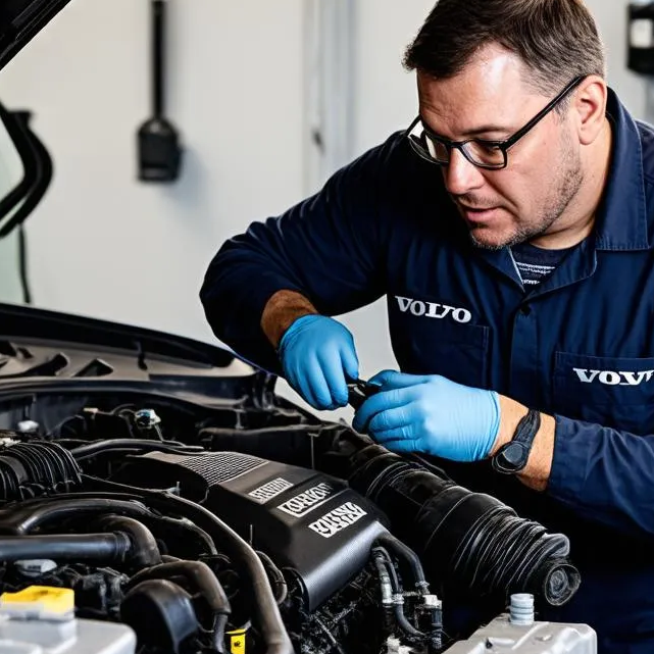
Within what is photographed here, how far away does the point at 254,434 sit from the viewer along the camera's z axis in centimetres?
210

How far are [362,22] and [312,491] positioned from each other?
3.69 m

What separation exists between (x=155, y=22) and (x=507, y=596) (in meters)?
3.90

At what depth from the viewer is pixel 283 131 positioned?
5.33 meters

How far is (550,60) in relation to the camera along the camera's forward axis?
198 cm

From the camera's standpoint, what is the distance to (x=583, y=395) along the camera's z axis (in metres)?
2.12

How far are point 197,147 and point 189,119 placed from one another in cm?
10

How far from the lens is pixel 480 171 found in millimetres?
2001

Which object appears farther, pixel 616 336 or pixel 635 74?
pixel 635 74

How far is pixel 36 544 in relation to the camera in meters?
1.41

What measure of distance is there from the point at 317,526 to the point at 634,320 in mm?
618

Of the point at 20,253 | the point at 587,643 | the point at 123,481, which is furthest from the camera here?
the point at 20,253

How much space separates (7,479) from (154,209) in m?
3.83

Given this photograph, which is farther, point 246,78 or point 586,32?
point 246,78

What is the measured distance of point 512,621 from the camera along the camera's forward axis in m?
1.53

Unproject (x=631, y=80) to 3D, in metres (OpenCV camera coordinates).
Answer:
(1.02, -0.83, 5.09)

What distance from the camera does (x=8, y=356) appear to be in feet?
8.06

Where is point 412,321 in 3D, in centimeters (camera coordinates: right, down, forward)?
(13, -1, 229)

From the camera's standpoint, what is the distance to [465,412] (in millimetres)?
1908

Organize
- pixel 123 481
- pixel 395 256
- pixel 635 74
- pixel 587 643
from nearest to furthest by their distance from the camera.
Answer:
pixel 587 643 < pixel 123 481 < pixel 395 256 < pixel 635 74

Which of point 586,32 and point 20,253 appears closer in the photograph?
point 586,32

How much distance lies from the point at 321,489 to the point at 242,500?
0.12 metres

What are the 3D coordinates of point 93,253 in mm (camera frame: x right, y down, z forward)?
(-848, -267, 5562)
